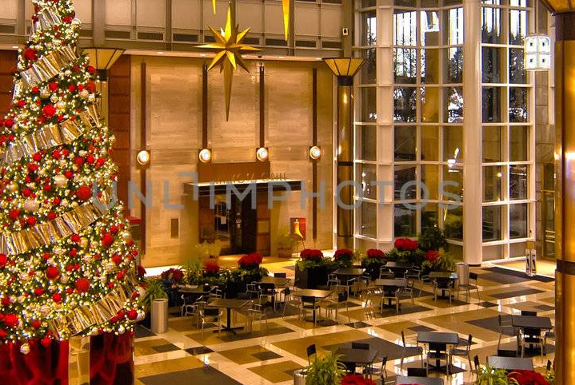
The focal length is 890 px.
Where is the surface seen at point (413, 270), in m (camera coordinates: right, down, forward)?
(2.57, 1.60, 18.26)

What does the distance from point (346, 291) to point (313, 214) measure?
6.80 meters

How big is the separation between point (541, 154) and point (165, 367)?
530 inches

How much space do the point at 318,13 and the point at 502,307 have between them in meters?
10.1

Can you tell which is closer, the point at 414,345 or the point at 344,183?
the point at 414,345

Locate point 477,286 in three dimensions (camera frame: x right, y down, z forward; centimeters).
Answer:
(420, 207, 1971)

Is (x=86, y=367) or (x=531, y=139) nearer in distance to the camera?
(x=86, y=367)

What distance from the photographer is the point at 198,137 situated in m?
22.6

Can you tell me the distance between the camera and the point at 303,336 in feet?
49.6

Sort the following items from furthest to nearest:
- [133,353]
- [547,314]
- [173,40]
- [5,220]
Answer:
[173,40], [547,314], [133,353], [5,220]

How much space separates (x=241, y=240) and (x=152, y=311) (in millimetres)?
8446

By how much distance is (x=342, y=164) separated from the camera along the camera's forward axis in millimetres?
22962

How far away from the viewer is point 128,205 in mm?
20865

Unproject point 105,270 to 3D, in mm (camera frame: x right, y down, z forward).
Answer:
(-2208, 944, 10741)

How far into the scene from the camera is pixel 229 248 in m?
23.5

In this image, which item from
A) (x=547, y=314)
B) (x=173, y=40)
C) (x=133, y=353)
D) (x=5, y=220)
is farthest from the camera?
(x=173, y=40)

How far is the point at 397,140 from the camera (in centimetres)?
2328

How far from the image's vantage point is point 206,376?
499 inches

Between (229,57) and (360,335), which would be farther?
(229,57)

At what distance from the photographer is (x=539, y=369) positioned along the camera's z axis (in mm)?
12655

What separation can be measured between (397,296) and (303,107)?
8.09 m

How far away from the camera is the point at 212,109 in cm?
2266

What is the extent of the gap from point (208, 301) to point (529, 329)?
536 centimetres
